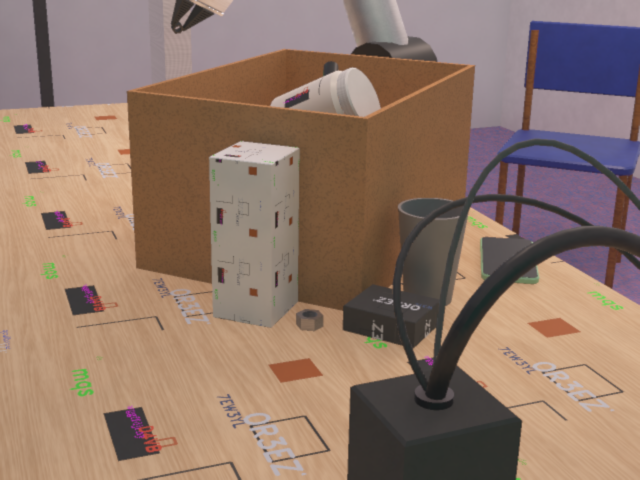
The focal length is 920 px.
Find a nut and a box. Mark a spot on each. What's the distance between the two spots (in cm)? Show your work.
Nut: pixel (309, 320), depth ≈ 96.8 cm
Box: pixel (380, 317), depth ≈ 94.5 cm
Gap across the image ≈ 7.4 cm
Depth gap = 96.8 - 94.5 = 2.3 cm
Total distance = √(gap across the image² + depth gap²) = √(7.4² + 2.3²) = 7.7 cm
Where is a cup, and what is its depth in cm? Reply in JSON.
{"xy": [429, 247], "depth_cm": 100.0}
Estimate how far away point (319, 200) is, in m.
0.99
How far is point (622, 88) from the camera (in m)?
3.20
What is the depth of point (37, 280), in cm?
108.9
